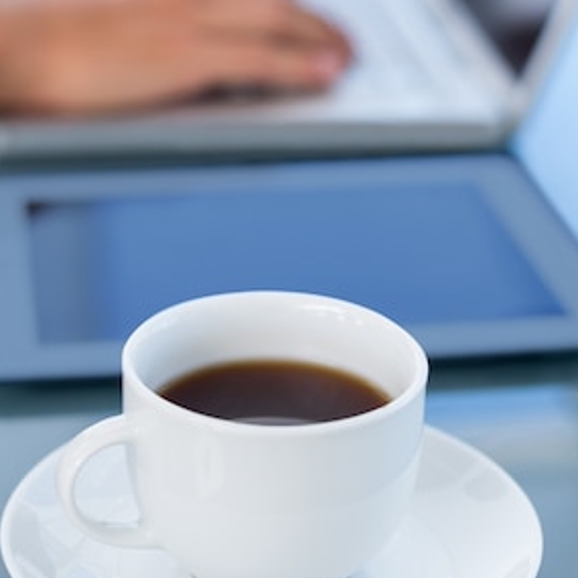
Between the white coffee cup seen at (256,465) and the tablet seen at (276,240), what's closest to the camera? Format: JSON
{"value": "white coffee cup"}
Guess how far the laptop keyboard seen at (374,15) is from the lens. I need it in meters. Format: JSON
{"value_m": 1.234}
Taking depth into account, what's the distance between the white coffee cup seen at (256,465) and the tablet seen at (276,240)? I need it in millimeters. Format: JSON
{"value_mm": 287}
